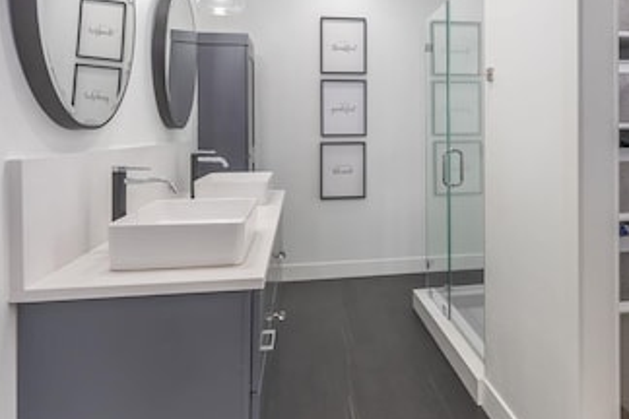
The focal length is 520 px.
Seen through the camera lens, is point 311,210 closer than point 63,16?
No

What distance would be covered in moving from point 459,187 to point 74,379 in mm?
2405

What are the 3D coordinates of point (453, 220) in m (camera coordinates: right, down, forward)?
(0.95, 0.07, 3.39)

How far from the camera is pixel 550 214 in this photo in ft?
5.51

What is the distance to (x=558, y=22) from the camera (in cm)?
151

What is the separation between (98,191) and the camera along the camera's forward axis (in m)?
1.96

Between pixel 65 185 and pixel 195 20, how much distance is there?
2.00 meters

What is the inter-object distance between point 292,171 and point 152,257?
2845 millimetres

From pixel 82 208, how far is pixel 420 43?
3.31 meters

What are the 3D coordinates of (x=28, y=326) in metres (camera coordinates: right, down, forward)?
(-0.71, 0.28, 1.52)

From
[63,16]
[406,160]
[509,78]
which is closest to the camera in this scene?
[63,16]

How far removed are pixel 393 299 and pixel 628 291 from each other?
7.10 feet

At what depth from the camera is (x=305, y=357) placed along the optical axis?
3.05 m

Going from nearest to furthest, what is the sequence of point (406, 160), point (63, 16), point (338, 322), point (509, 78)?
point (63, 16)
point (509, 78)
point (338, 322)
point (406, 160)

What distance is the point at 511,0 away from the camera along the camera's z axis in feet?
6.18

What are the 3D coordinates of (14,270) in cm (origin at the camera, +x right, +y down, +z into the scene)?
(-72, 14, 147)

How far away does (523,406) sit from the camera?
2004 millimetres

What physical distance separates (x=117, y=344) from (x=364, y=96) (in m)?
3.22

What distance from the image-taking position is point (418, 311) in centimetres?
356

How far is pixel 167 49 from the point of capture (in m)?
2.73

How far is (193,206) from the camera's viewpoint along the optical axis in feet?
7.25

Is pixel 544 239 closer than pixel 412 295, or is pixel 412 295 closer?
pixel 544 239

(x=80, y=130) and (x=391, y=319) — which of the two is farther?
(x=391, y=319)
